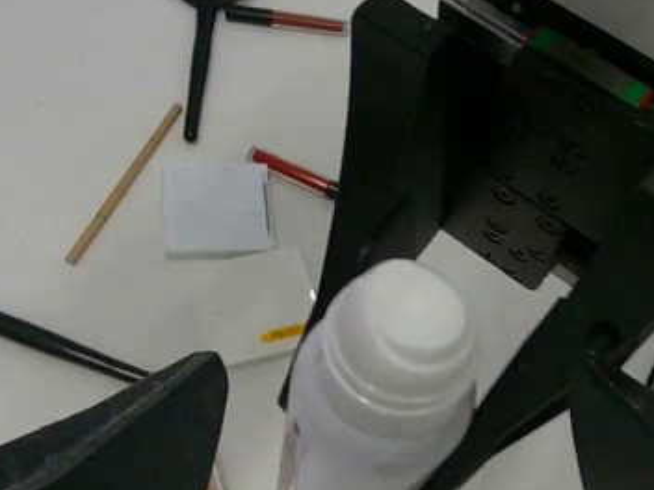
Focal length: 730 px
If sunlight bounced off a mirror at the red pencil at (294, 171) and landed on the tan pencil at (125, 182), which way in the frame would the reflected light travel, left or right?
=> left
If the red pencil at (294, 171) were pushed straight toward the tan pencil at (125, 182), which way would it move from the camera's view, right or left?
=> left
